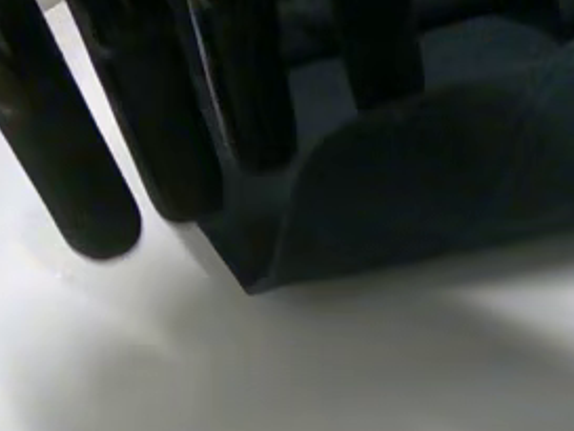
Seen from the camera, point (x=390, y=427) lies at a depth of 13.1 cm.
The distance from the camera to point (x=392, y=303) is 15.4 cm.
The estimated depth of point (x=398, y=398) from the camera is 13.6 cm.
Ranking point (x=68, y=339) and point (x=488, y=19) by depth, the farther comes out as point (x=488, y=19).
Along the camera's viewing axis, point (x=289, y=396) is 14.7 cm out.
